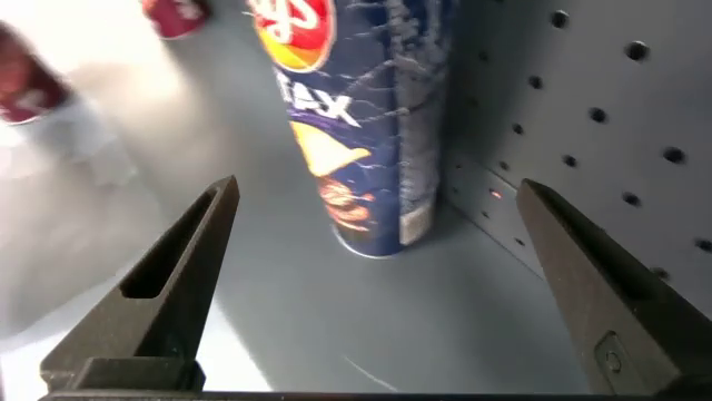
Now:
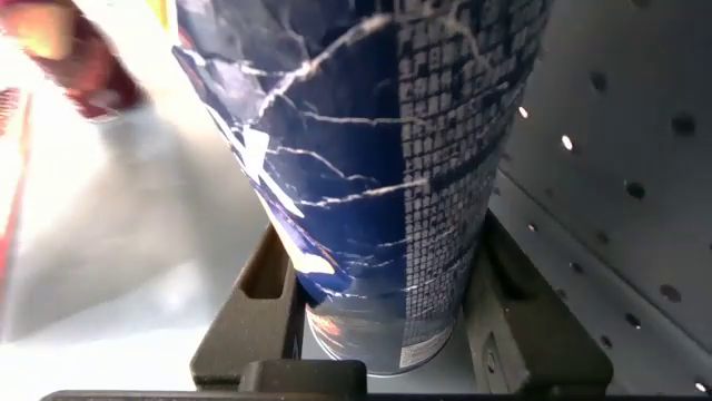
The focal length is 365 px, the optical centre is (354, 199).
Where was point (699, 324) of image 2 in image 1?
[521, 181]
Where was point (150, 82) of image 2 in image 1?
[73, 77]
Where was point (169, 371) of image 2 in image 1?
hidden
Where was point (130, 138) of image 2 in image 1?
[68, 134]
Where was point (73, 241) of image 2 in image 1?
[42, 234]
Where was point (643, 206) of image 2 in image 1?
[480, 112]
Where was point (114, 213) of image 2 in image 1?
[75, 203]
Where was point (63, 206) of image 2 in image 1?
[19, 206]
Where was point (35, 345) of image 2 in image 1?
[35, 324]
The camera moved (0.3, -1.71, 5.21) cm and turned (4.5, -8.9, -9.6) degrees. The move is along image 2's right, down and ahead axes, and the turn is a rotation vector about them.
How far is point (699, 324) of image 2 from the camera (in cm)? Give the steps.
Match in image 1: (521, 181)
Lens distortion: small
Corrected for the turn = (521, 181) rotated by (-4.5, 8.9, 9.6) degrees = (594, 245)
Shift in x = 594 - 699 = -105 px
Pixels from centre = 594 - 354 = 240 px
Depth = (focal length · move right - pixels from centre · move ahead) / shift = (365 · 0.3 - 240 · 5.21) / (-105) = (109.5 - 1250.4) / (-105) = -1140.9 / (-105) = 10.9 cm
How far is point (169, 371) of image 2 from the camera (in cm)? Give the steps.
Match in image 1: hidden, so can't triangulate
Depth by eye ≈ 19.3 cm
